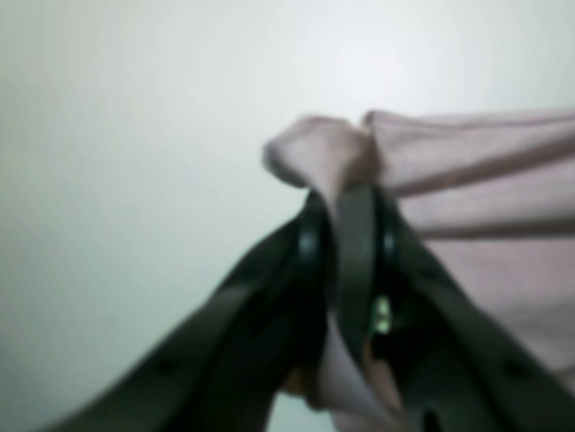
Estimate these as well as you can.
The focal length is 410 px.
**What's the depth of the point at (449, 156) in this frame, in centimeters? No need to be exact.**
16cm

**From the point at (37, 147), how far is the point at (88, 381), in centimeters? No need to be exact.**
14cm

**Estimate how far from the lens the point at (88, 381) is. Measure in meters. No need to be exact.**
0.24m

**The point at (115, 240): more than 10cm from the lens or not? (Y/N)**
Y

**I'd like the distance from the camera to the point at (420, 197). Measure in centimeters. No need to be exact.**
16cm

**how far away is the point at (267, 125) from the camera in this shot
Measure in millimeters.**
197mm

